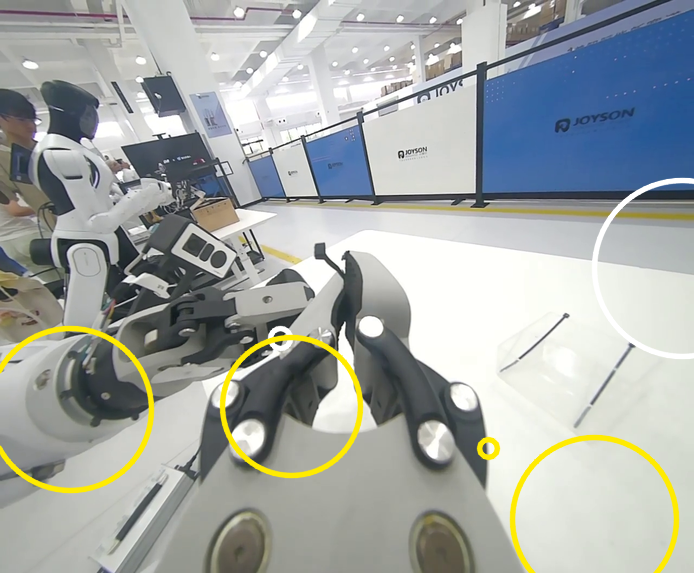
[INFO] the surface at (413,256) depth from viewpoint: 0.58 m
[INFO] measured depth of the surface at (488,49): 3.66 m
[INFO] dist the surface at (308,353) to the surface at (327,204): 4.02 m
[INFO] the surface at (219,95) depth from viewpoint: 4.56 m
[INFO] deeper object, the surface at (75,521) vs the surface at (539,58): The surface at (539,58)
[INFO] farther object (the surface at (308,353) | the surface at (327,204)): The surface at (327,204)
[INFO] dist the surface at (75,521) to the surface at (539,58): 3.54 m
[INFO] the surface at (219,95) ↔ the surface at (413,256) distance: 5.81 m
